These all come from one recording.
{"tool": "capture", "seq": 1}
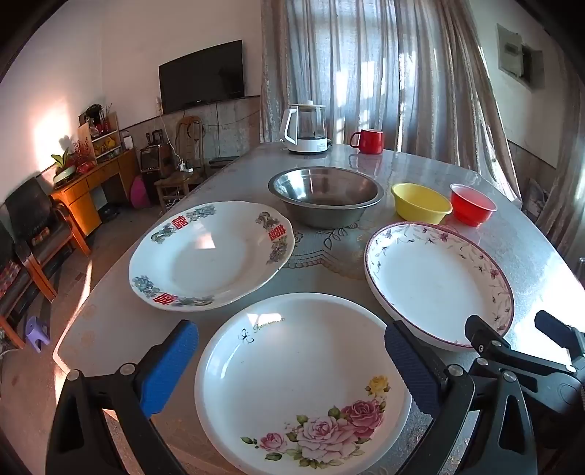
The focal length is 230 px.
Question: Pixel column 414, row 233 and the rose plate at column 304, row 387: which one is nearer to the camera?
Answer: rose plate at column 304, row 387

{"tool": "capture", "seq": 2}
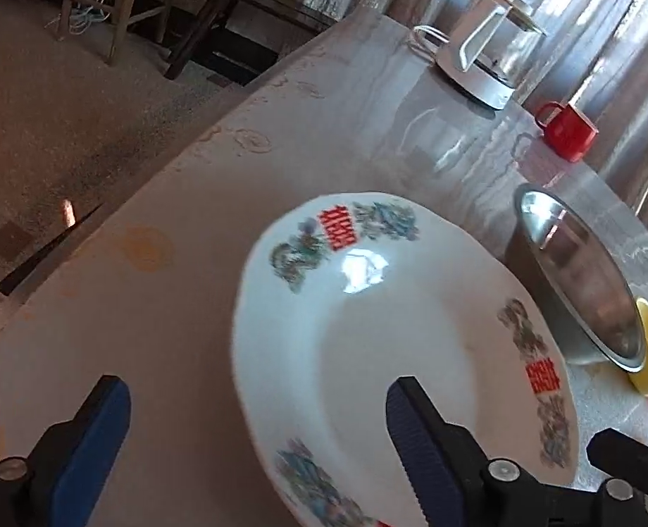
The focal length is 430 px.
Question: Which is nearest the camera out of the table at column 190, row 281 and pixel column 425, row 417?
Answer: pixel column 425, row 417

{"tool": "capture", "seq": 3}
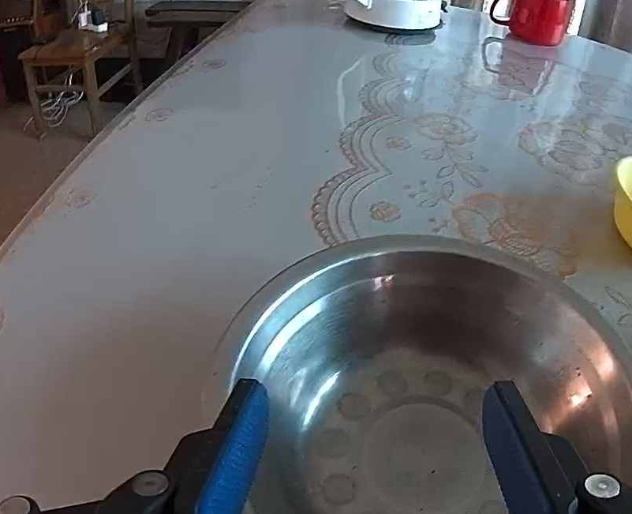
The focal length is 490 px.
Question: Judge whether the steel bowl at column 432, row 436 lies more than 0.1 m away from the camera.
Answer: yes

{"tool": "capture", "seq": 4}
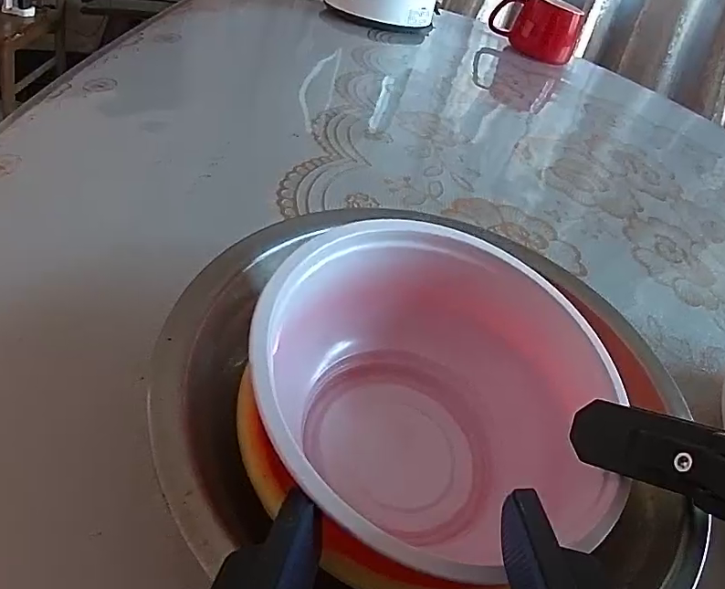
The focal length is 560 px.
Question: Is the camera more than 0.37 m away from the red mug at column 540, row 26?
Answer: yes

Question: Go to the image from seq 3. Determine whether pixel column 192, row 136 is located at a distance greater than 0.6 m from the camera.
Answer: no

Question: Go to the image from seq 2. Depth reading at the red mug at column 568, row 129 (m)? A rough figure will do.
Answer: 0.7

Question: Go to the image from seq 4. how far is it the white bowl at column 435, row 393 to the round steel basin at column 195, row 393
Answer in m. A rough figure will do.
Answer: 0.1

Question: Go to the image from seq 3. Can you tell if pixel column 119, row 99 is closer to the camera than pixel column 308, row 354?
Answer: no

